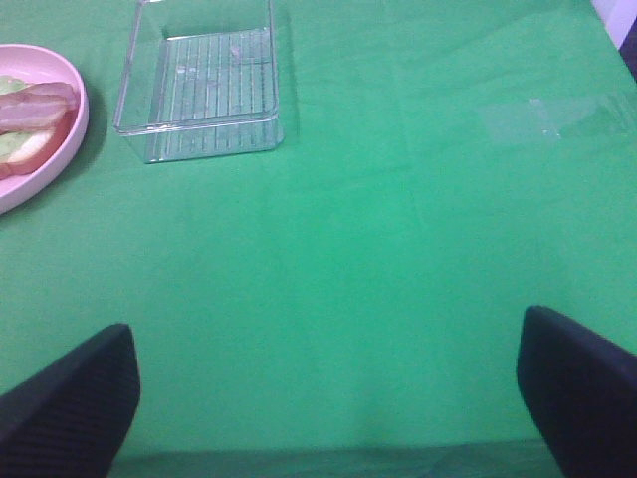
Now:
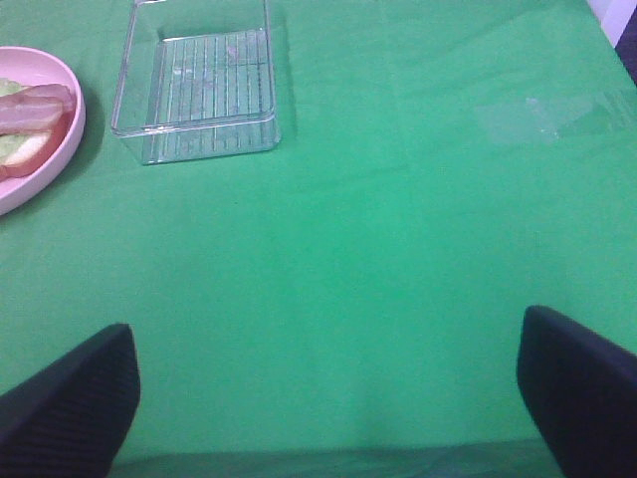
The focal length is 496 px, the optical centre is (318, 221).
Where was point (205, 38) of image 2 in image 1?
[208, 37]
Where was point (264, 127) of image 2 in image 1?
[266, 127]
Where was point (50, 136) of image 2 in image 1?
[53, 134]
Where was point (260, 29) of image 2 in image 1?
[264, 28]
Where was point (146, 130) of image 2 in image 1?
[149, 129]
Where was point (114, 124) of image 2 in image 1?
[117, 123]
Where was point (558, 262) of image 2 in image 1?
[560, 263]
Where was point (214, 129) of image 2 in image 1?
[216, 128]
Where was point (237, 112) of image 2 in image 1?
[240, 111]
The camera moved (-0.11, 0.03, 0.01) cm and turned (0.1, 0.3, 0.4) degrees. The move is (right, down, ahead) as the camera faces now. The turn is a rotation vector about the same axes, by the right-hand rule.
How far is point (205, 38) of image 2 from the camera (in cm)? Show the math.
In image 1: (208, 37)
Lens distortion: small
With the camera's turn undone = (208, 37) rotated by (-0.1, -0.3, -0.4) degrees = (204, 39)
Disparity in x = 204 − 205 = -1 px, too small to triangulate
Depth ≈ 51.3 cm
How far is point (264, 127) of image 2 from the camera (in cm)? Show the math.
In image 1: (266, 127)
Lens distortion: small
With the camera's turn undone = (266, 127) rotated by (-0.1, -0.3, -0.4) degrees = (263, 128)
Disparity in x = 263 − 264 = -1 px, too small to triangulate
Depth ≈ 41.1 cm
